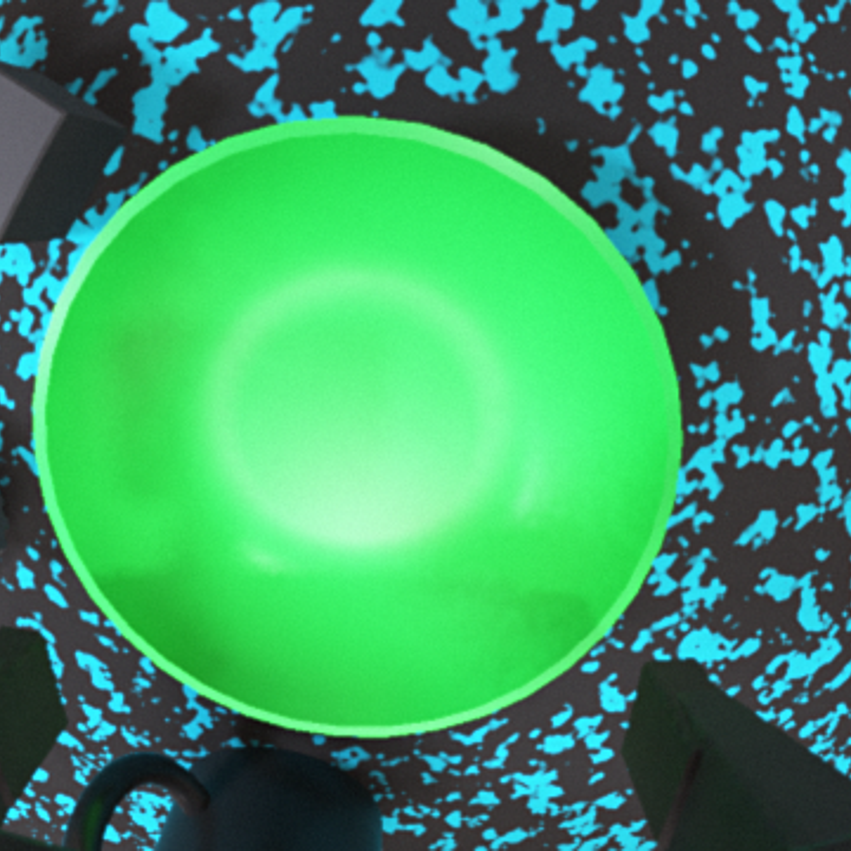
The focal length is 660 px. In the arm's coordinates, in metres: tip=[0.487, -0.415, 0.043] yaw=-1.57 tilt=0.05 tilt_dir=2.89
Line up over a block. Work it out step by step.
Block: at (15, 152)
Spot straight below the gripper: (364, 527)
Error right in the picture ≈ -0.071 m
Error up in the picture ≈ 0.092 m
Picture right, in the arm's axes = (cos(yaw), sin(yaw)) = (cos(-1.57), sin(-1.57)) = (0.001, -1.000)
Picture up, in the arm's axes = (-sin(yaw), cos(yaw)) = (1.000, 0.001)
Move = error right × picture right + error up × picture up = -0.071 × (0.001, -1.000) + 0.092 × (1.000, 0.001) = (0.092, 0.071) m
Target = tip + move = (0.487, -0.415) + (0.092, 0.071) = (0.579, -0.344) m
Length of the move = √(0.092² + 0.071²) = 0.116 m
Lined up before moving (within 0.02 m)? 0.116 ≥ 0.02, so no
